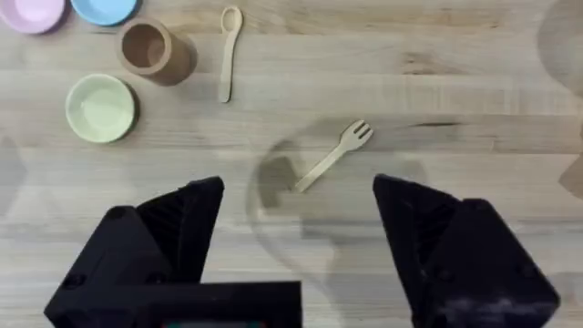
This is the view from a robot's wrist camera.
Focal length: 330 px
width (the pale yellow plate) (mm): 82
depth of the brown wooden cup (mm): 369
